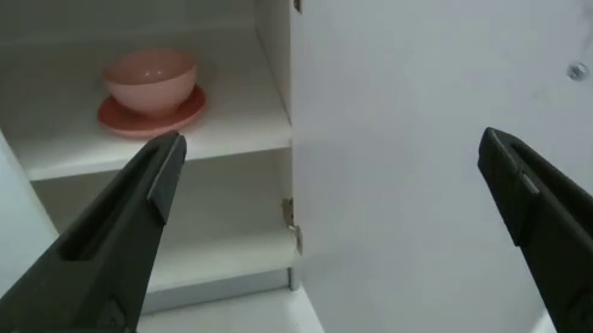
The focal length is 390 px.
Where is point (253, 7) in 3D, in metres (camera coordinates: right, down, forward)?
(-0.097, -0.360, 0.873)

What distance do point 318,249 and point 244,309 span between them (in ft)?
0.971

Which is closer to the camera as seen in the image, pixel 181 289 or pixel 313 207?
pixel 313 207

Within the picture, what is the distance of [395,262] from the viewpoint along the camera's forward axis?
0.351 metres

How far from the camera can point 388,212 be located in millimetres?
341

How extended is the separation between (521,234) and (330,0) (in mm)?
299

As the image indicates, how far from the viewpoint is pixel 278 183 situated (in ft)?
2.770

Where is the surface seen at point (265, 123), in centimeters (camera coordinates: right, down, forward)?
(-4.6, -6.3, 58.7)

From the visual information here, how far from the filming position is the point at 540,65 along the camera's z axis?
0.166 m

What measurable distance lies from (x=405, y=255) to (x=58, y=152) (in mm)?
487

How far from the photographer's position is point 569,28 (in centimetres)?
15.1

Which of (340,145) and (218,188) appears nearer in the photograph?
(340,145)

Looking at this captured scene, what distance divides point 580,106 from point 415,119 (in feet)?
0.390

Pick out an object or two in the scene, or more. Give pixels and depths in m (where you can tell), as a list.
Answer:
- red plate (185, 115): 0.581 m
- pink bowl (150, 80)
- open door (440, 115): 0.241 m

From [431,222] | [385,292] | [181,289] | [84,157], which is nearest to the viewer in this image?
[431,222]

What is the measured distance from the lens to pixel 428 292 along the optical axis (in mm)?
308

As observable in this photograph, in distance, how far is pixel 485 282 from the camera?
0.785 feet

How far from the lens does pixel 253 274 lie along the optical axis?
78.5cm
